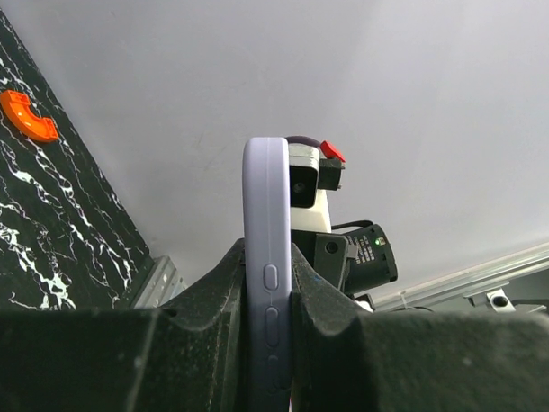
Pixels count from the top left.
- spatial distance pixel (444, 94) to pixel (354, 201) (centimeters): 24.8
- pixel (11, 165) depth (centimeters): 45.5
- nearest to cam (pixel (447, 147)|pixel (484, 283)): pixel (447, 147)
- pixel (354, 201) z-depth (centimeters): 70.4
- farther of pixel (67, 219) and pixel (444, 94): pixel (444, 94)
- range to pixel (55, 304) (centimeters): 44.1
- est. distance pixel (447, 147) to pixel (484, 283) (centimeters): 32.4
